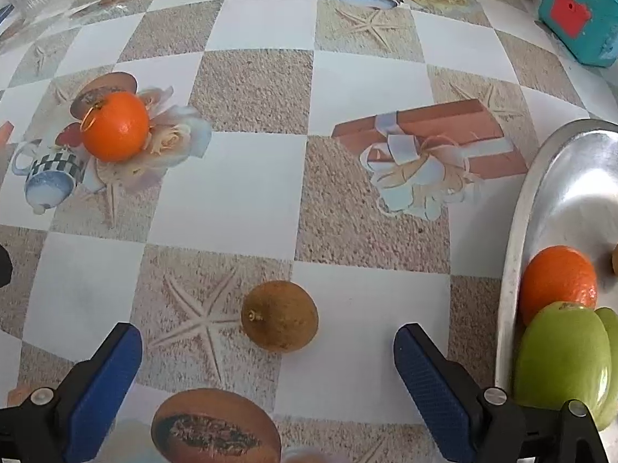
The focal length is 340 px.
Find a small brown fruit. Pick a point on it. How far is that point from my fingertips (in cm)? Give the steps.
Where the fingertips would meet: pixel (268, 327), depth: about 12.9 cm
Small brown fruit: pixel (280, 316), depth: about 10.4 cm
Forward = object depth - fingertip depth = 10.4 - 12.9 = -2.5 cm
Right of the fingertips: about 0.4 cm
Down from the fingertips: about -1.1 cm
Total distance = sqrt(forward^2 + right^2 + down^2) = sqrt((-2.5)^2 + 0.4^2 + (-1.1)^2) = 2.8 cm
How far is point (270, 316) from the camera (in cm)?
10.5
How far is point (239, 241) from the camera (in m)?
0.140
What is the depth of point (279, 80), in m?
0.166
